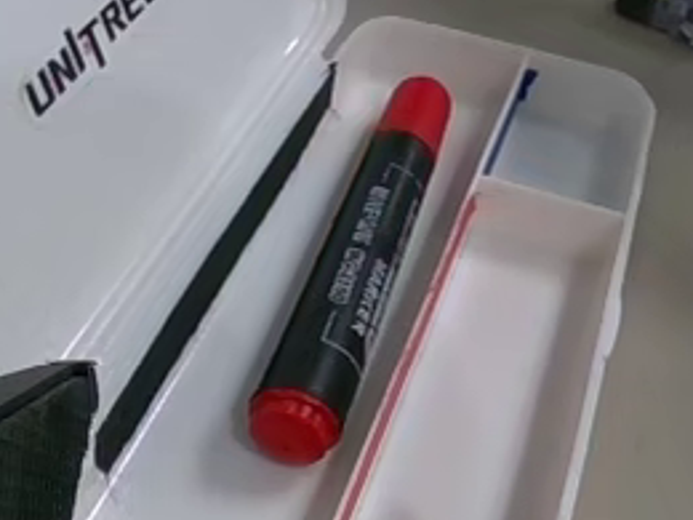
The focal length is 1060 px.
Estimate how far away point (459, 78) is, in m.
0.293
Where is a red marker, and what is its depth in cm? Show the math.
Position in the image: (313, 377)
Edge pixels: (320, 254), (391, 286)
Span in pixels = √((391 − 320)² + (286 − 254)²) = 78 px
True span ≈ 1.6 cm
Depth = focal length × true span / span in pixels = 1060 × 1.6 / 78 = 21.7 cm
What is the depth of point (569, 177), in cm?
27.5
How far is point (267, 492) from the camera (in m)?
0.203
